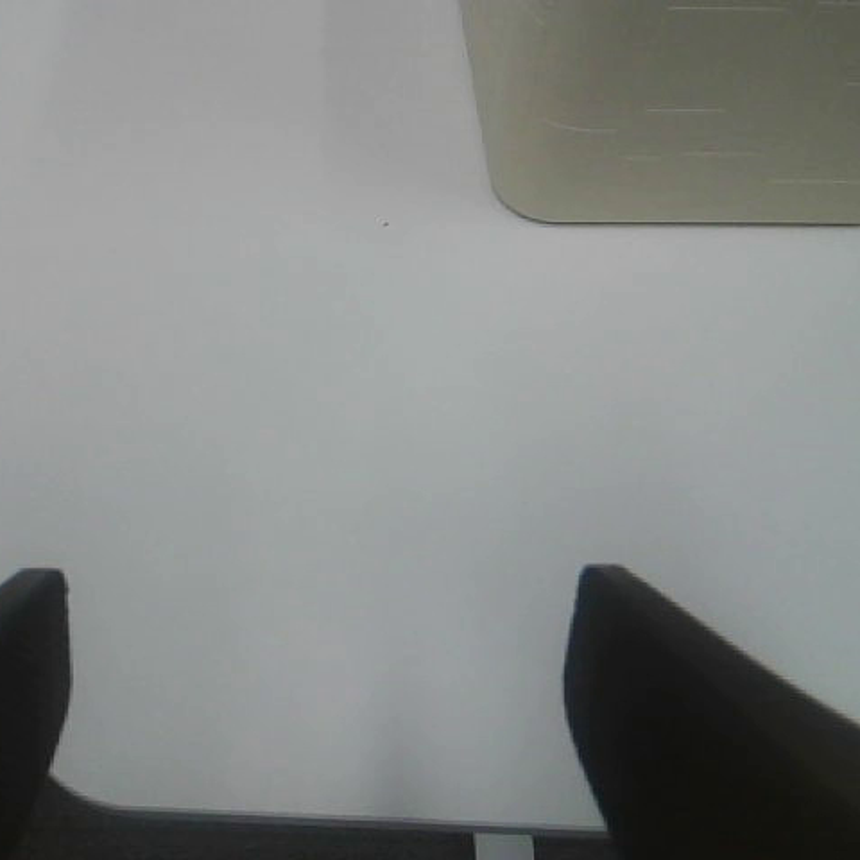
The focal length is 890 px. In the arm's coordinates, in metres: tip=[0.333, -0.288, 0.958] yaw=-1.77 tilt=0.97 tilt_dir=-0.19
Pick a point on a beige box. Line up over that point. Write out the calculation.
Beige box: at (740, 111)
Spot straight below the gripper: (314, 859)
Error right in the image ≈ 0.184 m
Error up in the image ≈ 0.276 m
Image right, in the arm's axes = (cos(yaw), sin(yaw)) = (cos(-1.77), sin(-1.77)) = (-0.198, -0.980)
Image up, in the arm's axes = (-sin(yaw), cos(yaw)) = (0.980, -0.198)
Move = error right × image right + error up × image up = 0.184 × (-0.198, -0.980) + 0.276 × (0.980, -0.198) = (0.234, -0.235) m
New position = tip + move = (0.333, -0.288) + (0.234, -0.235) = (0.567, -0.523) m
Length of the move = √(0.234² + (-0.235)²) = 0.332 m
Lined up before moving (within 0.02 m)? 0.332 ≥ 0.02, so no
